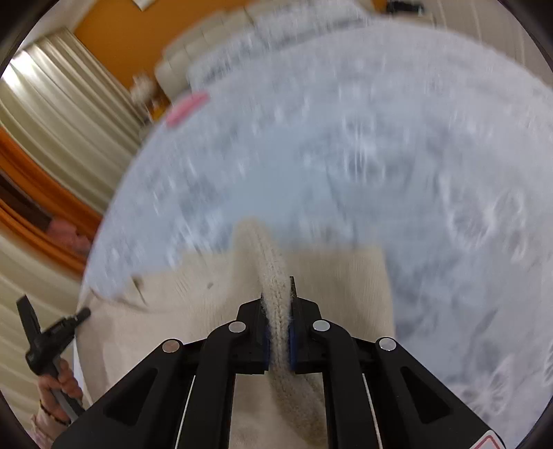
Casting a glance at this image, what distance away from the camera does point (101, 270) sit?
45.9 cm

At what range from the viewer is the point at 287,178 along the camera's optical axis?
0.894ft

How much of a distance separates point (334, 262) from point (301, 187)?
111 millimetres

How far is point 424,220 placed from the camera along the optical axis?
0.163 metres

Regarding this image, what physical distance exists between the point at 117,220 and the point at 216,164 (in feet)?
1.498

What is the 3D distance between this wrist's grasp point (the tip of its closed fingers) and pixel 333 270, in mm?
64

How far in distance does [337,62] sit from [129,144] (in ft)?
6.073

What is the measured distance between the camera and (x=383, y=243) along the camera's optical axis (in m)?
0.175

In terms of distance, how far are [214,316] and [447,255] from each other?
0.227 m

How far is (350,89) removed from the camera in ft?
1.062

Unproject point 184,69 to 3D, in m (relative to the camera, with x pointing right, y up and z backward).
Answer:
(-0.728, 1.277, -1.186)

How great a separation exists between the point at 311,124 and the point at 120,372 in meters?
0.531

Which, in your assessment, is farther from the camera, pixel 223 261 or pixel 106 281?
pixel 106 281

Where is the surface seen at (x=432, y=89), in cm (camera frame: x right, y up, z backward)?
(27.2, 25.2, -23.4)

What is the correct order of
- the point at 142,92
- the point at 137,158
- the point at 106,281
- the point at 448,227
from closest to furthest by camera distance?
1. the point at 448,227
2. the point at 106,281
3. the point at 137,158
4. the point at 142,92

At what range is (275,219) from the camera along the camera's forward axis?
0.246m

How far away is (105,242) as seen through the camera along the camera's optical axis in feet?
1.771

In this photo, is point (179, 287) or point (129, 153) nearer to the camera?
point (179, 287)

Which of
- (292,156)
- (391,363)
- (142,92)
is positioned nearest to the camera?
(391,363)

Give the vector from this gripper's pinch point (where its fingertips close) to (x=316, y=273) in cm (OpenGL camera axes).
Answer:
(3.2, 0.2, -4.8)

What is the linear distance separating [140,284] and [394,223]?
1.210 feet

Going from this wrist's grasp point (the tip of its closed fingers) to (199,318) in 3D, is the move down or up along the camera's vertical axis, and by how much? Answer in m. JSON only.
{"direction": "down", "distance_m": 0.056}

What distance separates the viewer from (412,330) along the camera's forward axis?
0.129 metres

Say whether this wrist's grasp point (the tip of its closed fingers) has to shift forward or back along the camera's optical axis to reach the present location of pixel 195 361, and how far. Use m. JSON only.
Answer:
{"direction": "back", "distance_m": 0.066}

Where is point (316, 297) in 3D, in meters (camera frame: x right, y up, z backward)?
(0.032, -0.053, -0.167)

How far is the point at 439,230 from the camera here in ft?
0.500
